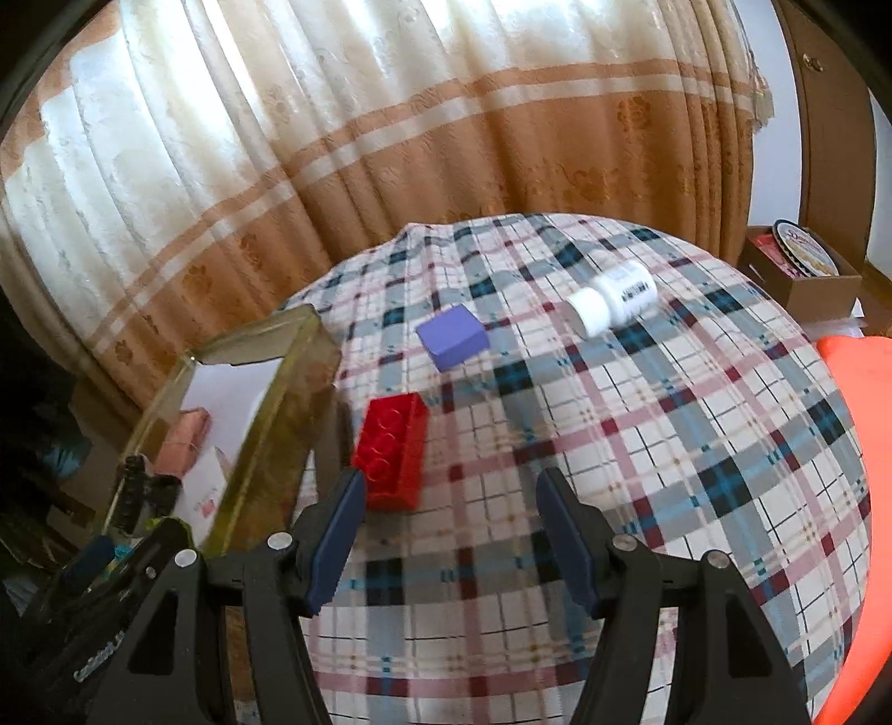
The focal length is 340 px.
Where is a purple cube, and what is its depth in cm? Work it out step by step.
Location: (453, 337)
Opposite edges: (427, 351), (480, 321)
Size in the image = sqrt((480 - 427)^2 + (351 - 321)^2) = 61 px
Real size: about 3.9 cm
Depth = focal length * real size / size in the image = 340 * 3.9 / 61 = 21.7 cm
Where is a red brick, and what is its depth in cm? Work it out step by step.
Location: (393, 455)
Opposite edges: (355, 447), (424, 454)
Size in the image = sqrt((424 - 355)^2 + (454 - 447)^2) = 69 px
Real size: about 3.7 cm
Depth = focal length * real size / size in the image = 340 * 3.7 / 69 = 18.2 cm
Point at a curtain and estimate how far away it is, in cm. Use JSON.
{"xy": [389, 139], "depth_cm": 41.8}
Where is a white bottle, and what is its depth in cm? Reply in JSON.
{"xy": [613, 298], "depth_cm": 17.9}
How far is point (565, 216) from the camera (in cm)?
30.8
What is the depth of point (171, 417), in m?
0.266
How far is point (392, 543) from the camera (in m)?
0.154
